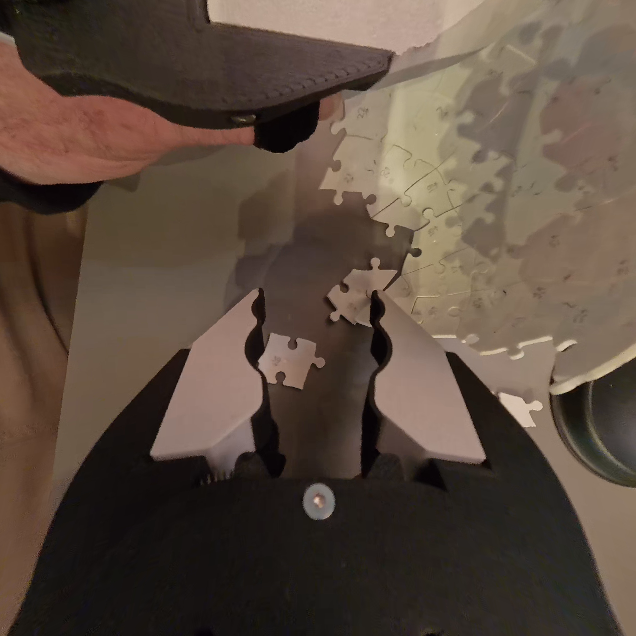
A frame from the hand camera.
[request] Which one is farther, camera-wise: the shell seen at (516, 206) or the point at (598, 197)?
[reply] The shell seen at (516, 206) is further.
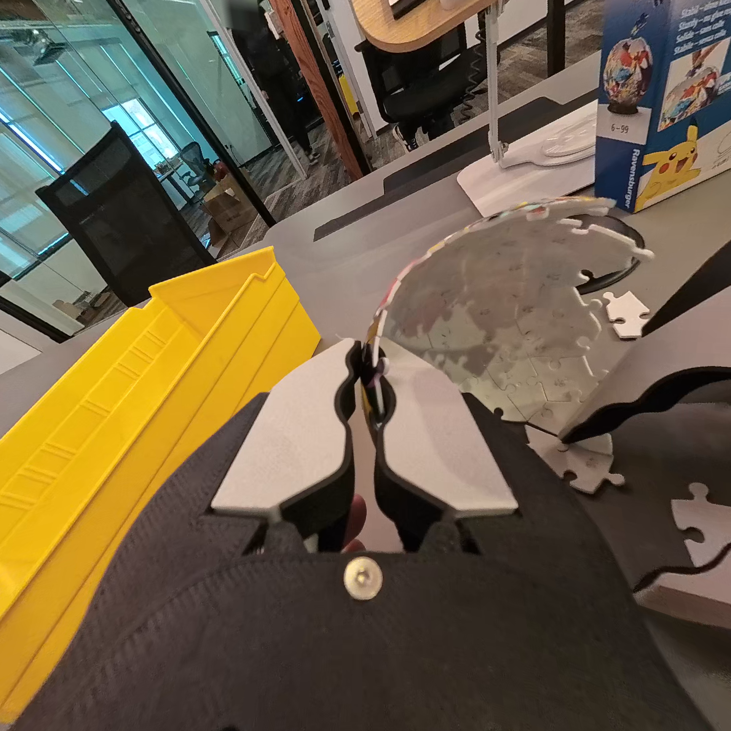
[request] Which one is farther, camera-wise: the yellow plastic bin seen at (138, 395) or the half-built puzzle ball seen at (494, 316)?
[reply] The yellow plastic bin is further.
